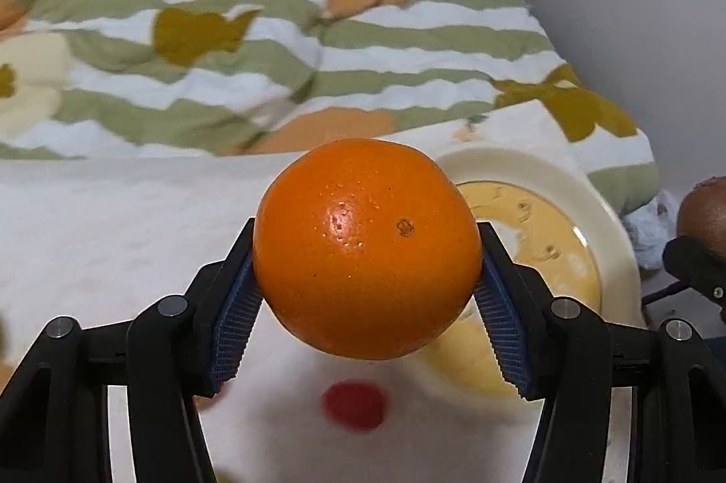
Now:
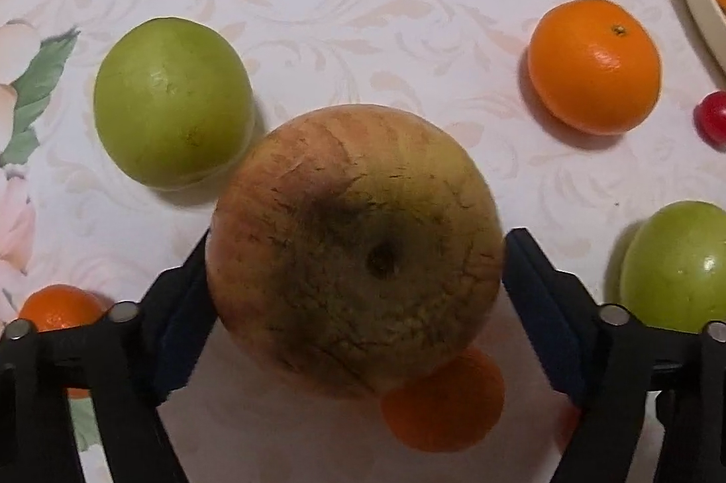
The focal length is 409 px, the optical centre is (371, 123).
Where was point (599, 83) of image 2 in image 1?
hidden
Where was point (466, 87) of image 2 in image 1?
hidden
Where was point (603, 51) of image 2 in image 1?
hidden
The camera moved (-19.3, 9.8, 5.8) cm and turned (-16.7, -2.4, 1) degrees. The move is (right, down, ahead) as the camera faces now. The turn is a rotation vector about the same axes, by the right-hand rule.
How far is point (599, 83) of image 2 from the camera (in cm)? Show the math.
In image 1: hidden, so can't triangulate
Depth ≈ 12.8 cm
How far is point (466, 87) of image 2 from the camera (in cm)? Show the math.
In image 1: hidden, so can't triangulate
Depth ≈ 16.2 cm
